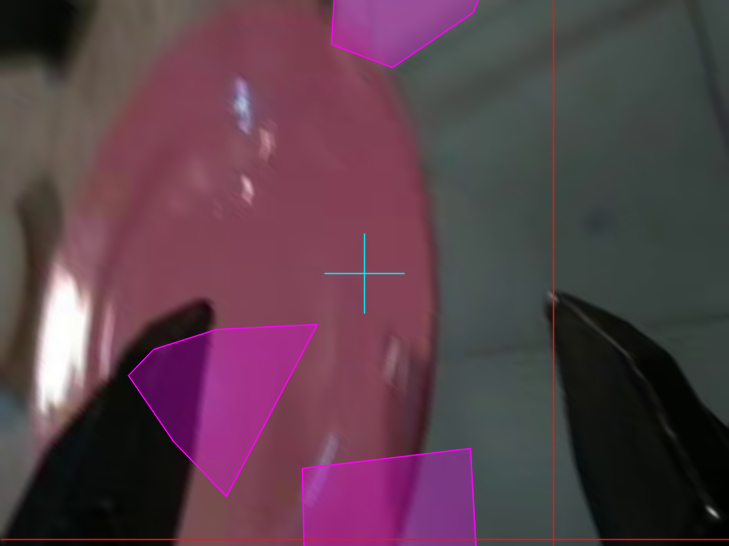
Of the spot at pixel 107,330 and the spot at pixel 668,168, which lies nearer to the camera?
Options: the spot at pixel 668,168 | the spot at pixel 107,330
the spot at pixel 107,330
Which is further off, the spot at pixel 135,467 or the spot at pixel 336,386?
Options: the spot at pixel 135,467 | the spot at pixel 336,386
the spot at pixel 336,386
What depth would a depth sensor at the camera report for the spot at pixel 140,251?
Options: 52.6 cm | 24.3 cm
24.3 cm
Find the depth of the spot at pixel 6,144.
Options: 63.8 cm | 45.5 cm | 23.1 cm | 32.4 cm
45.5 cm
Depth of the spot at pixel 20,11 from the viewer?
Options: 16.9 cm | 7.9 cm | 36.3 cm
36.3 cm
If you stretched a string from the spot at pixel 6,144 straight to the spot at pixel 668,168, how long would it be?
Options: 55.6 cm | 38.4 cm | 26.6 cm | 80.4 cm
80.4 cm
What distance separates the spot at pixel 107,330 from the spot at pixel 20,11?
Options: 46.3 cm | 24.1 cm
24.1 cm
